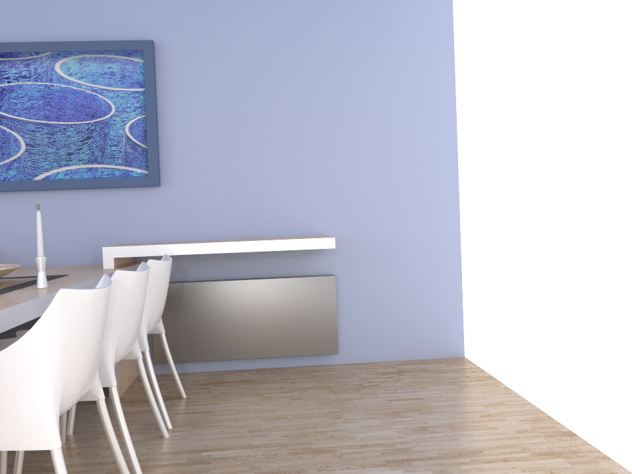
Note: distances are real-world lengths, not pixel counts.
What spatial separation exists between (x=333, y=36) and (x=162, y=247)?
174 cm

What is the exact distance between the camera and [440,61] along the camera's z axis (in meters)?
3.84

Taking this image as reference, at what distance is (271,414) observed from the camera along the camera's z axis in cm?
290

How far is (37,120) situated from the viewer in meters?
3.58

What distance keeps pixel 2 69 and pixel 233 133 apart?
4.72 ft

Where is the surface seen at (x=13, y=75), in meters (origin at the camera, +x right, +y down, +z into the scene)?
(-1.84, -0.98, 3.56)

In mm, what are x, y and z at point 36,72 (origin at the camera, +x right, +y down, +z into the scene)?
(-1704, -1003, 3571)

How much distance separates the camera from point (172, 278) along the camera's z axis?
374 cm

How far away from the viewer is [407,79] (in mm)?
3828

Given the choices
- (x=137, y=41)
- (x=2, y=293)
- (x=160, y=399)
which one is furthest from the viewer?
(x=137, y=41)

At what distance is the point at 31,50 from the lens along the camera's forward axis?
11.7ft

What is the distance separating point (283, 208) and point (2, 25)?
2.07 meters

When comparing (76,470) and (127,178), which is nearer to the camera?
(76,470)

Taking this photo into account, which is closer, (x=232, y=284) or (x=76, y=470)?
(x=76, y=470)

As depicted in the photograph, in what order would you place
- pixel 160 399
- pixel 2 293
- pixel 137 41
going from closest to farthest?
pixel 2 293 < pixel 160 399 < pixel 137 41

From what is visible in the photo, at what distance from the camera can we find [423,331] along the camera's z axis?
3884 mm

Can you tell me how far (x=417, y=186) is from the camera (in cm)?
385

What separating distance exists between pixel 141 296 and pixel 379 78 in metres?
2.23

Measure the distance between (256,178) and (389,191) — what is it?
2.84 feet

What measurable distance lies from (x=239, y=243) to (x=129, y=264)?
2.48 ft

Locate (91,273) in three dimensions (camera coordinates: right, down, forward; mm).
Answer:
(-1145, 185, 3003)

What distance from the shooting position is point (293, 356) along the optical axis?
382cm
